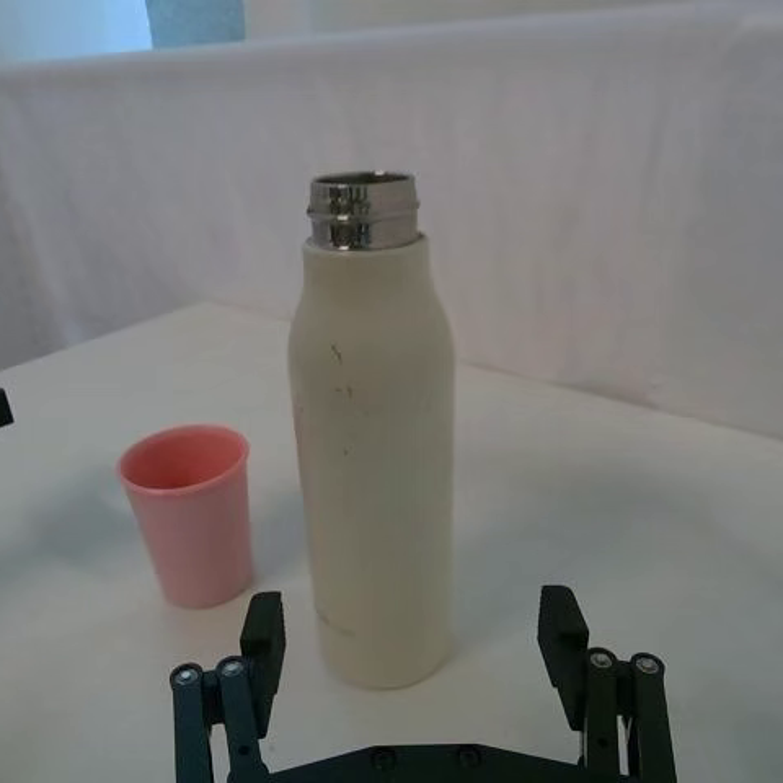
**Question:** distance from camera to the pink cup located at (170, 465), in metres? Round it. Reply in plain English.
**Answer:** The pink cup located at (170, 465) is at a depth of 0.37 metres.

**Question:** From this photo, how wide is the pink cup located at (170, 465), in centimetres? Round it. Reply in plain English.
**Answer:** The width across the pink cup located at (170, 465) works out to 6 centimetres.

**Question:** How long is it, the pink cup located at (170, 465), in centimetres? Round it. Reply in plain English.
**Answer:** From one end to the other, the pink cup located at (170, 465) is roughly 10 centimetres.

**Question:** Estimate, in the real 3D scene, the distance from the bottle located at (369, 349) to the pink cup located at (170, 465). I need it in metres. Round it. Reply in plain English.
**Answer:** A straight line from the bottle located at (369, 349) to the pink cup located at (170, 465) would be 0.19 metres long.

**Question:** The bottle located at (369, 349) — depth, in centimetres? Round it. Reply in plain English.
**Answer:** From where the picture was taken, the bottle located at (369, 349) is about 23 centimetres away.

